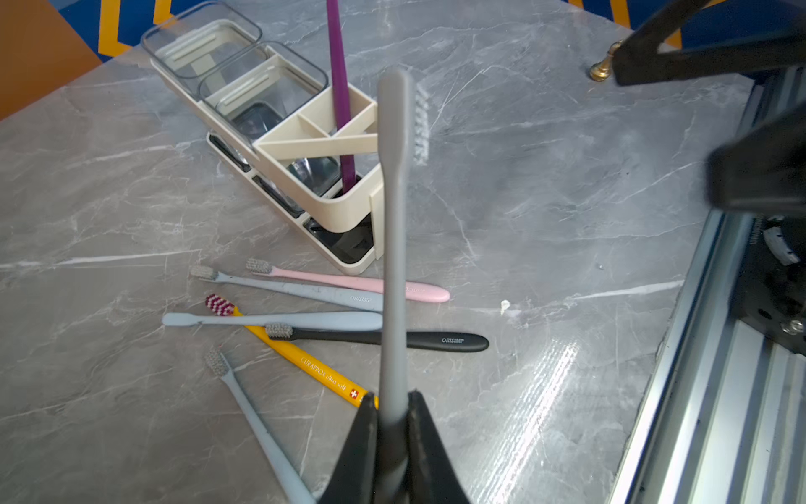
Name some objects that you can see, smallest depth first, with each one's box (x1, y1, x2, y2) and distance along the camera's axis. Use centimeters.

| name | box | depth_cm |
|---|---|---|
| purple toothbrush | [326, 0, 356, 194] | 19.8 |
| yellow toothbrush | [205, 294, 367, 407] | 21.8 |
| black toothbrush | [266, 323, 489, 352] | 23.4 |
| white toothbrush holder | [143, 3, 384, 275] | 23.5 |
| pink toothbrush | [246, 258, 450, 303] | 25.2 |

